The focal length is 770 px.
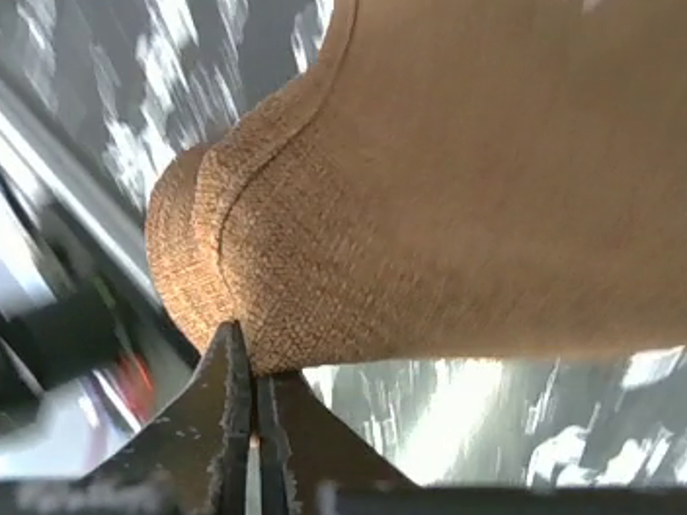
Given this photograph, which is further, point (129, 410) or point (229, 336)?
point (129, 410)

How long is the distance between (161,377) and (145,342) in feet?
0.075

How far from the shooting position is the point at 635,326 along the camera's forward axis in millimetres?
191

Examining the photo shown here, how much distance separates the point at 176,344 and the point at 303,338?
0.301m

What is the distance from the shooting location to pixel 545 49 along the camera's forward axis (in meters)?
0.220

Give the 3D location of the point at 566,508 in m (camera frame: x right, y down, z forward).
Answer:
(0.010, 0.011, 0.035)

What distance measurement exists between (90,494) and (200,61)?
1.049 feet

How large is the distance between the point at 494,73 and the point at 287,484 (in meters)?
0.172

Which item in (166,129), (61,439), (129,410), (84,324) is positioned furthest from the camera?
(61,439)

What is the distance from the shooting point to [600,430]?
0.834 ft

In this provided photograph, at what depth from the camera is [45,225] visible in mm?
494

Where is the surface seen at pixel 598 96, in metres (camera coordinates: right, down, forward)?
(0.068, -0.043, 0.212)

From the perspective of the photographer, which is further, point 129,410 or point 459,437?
point 129,410

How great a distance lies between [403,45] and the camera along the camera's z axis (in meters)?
0.236

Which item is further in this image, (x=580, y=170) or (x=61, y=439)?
(x=61, y=439)

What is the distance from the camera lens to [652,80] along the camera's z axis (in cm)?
20.6

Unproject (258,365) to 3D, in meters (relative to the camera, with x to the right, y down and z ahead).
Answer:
(-0.014, 0.017, 0.120)

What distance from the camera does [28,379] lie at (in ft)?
1.273

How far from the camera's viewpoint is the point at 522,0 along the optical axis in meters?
0.223

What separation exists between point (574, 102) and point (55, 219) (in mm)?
366

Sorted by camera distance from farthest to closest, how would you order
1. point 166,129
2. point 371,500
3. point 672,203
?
point 166,129 → point 672,203 → point 371,500

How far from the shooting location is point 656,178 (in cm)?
20.0

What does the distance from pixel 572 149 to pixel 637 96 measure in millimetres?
22
